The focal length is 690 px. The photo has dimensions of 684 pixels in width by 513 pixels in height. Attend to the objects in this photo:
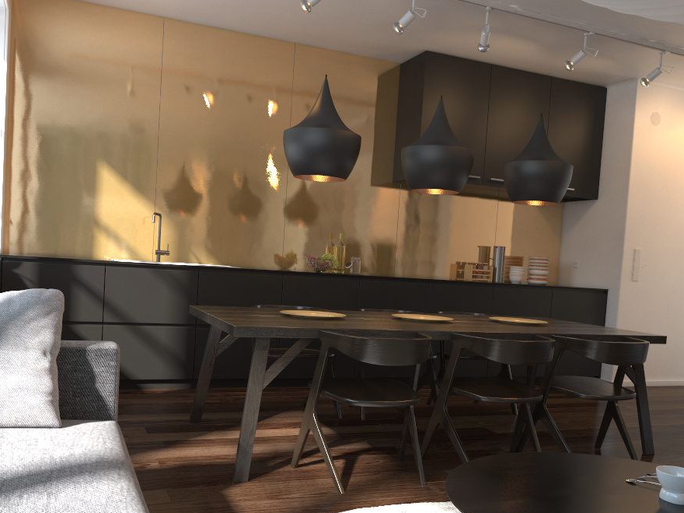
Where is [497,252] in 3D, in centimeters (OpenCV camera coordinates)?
(148, -4, 653)

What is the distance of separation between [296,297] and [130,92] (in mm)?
2036

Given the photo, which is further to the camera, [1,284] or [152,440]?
[1,284]

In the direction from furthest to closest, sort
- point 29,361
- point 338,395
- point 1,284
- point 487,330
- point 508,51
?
point 508,51
point 1,284
point 487,330
point 338,395
point 29,361

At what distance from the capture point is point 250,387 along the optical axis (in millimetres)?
2993

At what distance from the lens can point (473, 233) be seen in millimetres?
6607

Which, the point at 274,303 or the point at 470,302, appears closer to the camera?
the point at 274,303

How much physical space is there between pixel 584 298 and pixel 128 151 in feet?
13.6

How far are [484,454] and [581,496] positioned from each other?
84.1 inches

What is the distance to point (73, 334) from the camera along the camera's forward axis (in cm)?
460

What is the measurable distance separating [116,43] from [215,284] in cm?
202

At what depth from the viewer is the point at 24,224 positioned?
512cm

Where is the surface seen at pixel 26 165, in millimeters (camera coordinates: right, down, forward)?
(-2318, -660, 5126)

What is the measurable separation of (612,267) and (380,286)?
2361mm

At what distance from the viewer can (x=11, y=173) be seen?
5090 millimetres

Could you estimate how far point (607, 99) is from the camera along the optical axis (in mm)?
6570

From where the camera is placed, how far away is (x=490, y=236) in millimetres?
6681

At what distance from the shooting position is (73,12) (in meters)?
5.24

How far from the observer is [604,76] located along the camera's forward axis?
626 centimetres

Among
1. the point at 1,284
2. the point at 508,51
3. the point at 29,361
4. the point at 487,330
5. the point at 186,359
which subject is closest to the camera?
the point at 29,361

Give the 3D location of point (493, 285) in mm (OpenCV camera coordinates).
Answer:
(1300, 252, 5892)

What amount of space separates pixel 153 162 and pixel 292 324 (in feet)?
9.32

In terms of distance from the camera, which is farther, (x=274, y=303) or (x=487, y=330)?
(x=274, y=303)
